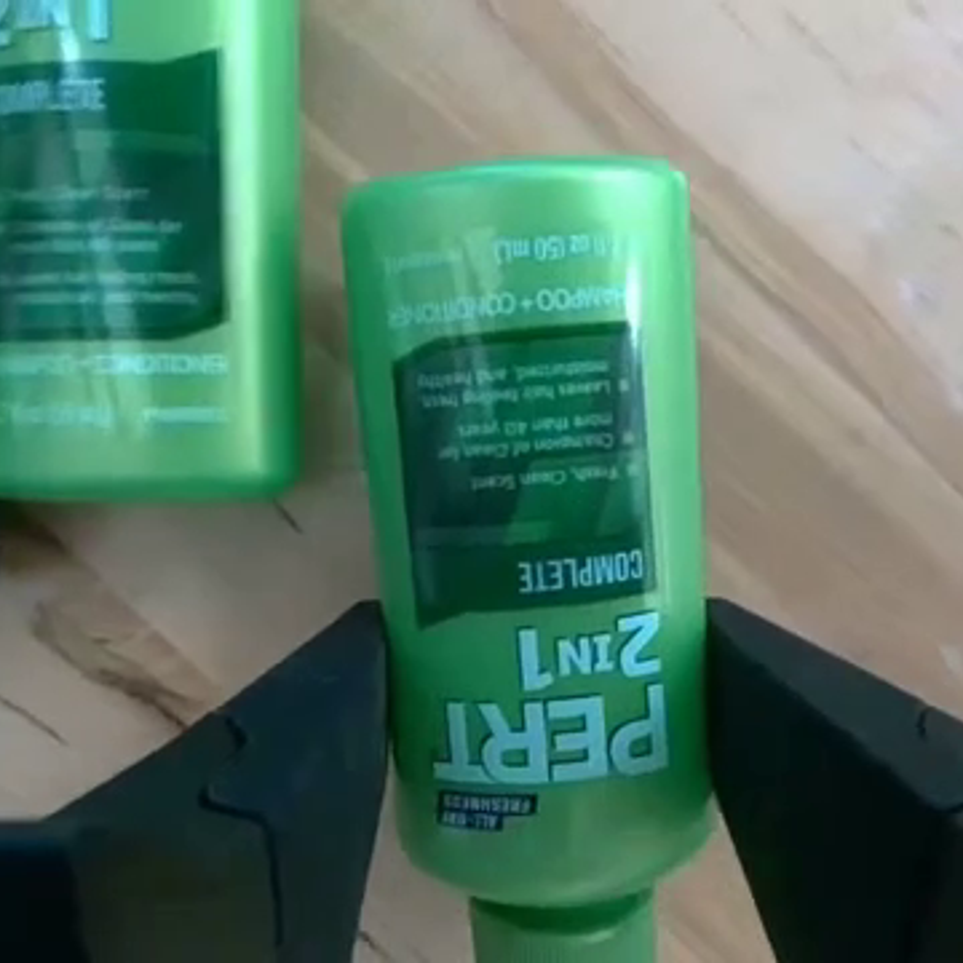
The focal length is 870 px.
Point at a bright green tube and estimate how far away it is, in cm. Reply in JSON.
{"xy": [517, 258], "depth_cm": 8.0}
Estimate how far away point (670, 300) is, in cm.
8.5
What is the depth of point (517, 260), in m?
0.080
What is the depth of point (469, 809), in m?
0.086
